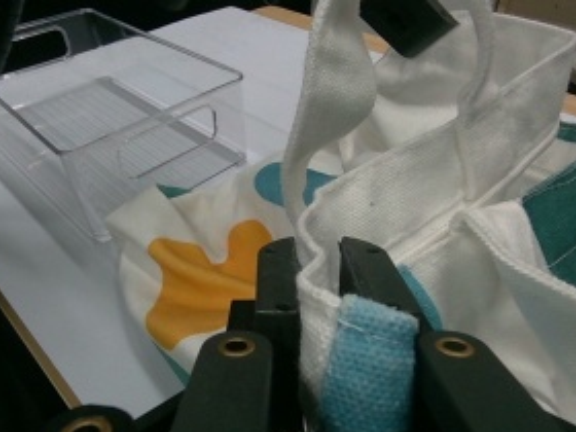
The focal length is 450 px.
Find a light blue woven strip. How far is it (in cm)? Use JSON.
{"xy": [369, 387], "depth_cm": 7.0}
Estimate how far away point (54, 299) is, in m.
0.29
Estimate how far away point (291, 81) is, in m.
0.51
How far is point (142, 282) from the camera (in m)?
0.26
